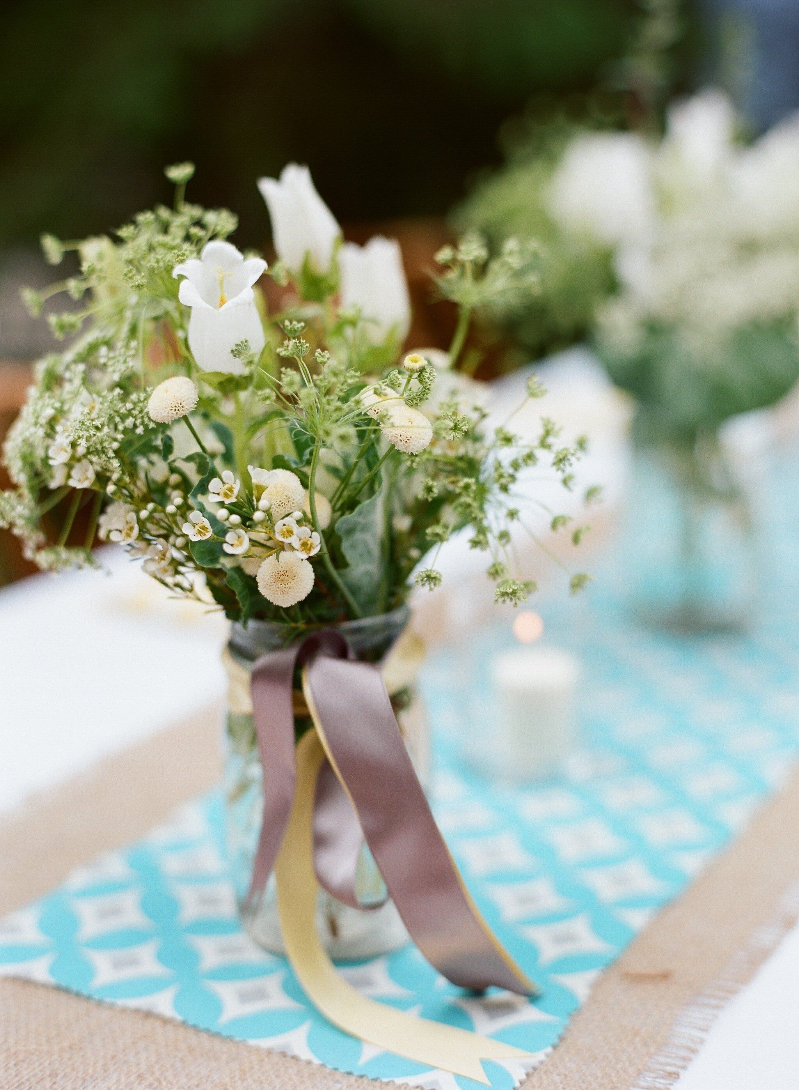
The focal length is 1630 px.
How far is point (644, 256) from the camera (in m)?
0.913
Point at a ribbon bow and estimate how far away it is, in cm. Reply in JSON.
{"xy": [395, 832], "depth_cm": 59.3}
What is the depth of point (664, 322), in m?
0.920
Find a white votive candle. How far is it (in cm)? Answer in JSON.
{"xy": [533, 712], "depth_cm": 81.8}
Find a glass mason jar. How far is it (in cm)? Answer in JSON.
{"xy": [250, 789], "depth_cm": 65.5}
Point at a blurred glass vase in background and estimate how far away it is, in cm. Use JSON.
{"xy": [690, 538], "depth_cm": 99.0}
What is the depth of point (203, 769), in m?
0.812
